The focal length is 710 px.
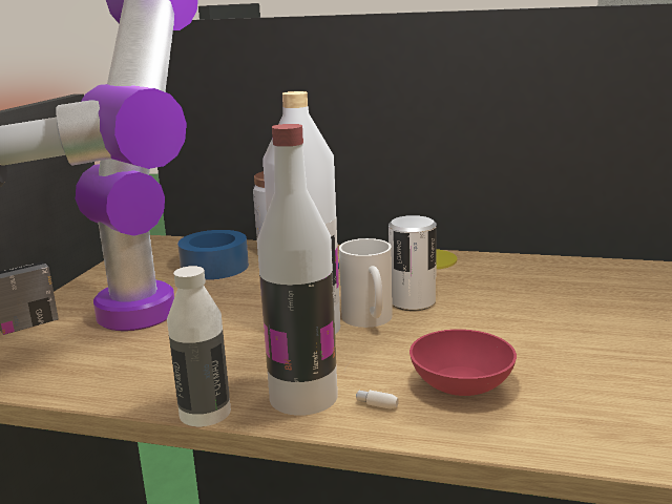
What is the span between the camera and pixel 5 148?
0.741 metres

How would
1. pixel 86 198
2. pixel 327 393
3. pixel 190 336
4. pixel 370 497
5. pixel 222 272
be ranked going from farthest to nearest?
pixel 370 497
pixel 222 272
pixel 86 198
pixel 327 393
pixel 190 336

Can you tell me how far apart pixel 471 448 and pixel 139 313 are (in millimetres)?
494

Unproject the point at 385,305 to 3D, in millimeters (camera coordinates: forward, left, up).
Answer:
(956, -67, -71)

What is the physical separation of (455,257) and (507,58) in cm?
34.5

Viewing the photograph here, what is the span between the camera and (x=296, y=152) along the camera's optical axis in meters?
0.691

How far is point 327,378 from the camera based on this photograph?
758 millimetres

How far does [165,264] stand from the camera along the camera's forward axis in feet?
3.996

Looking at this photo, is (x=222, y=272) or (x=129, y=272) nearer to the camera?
(x=129, y=272)

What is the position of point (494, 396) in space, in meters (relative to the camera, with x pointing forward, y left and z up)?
(0.780, -0.173, -0.158)

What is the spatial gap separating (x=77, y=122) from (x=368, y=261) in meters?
0.389

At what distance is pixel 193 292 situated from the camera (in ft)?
2.334

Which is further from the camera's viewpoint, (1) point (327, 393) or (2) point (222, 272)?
(2) point (222, 272)

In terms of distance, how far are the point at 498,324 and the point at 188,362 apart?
429mm

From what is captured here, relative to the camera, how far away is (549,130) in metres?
1.214

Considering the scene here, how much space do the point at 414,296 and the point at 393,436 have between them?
0.986 ft

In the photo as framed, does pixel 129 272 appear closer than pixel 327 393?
No

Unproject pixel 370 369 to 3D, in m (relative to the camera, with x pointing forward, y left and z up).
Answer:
(0.848, -0.041, -0.139)

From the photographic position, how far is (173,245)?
131.2cm

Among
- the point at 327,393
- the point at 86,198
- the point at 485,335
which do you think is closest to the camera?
the point at 327,393

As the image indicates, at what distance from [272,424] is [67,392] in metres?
0.257

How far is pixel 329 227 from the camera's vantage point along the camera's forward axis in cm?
88.6

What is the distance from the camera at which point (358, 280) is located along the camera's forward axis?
93.4 cm
